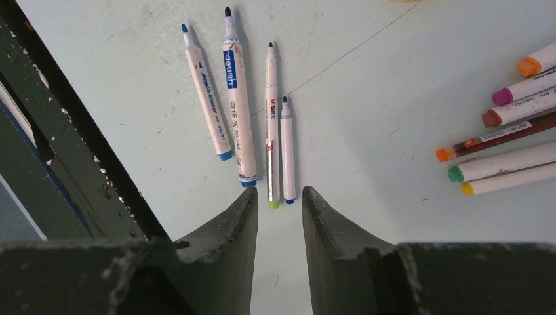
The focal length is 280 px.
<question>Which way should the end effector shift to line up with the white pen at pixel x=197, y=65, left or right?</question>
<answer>left</answer>
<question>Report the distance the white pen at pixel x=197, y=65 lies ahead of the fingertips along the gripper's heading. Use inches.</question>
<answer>4.6 inches</answer>
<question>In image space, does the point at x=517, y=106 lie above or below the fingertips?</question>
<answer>above</answer>
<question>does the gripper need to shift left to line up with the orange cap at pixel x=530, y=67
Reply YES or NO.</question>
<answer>NO</answer>
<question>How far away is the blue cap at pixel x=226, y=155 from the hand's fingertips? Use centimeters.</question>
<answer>10.0 centimeters</answer>
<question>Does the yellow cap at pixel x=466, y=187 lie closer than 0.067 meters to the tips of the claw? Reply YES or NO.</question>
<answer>NO</answer>
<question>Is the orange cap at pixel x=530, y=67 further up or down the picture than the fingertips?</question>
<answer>up</answer>
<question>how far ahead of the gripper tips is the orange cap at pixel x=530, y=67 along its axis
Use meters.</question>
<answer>0.075 meters</answer>
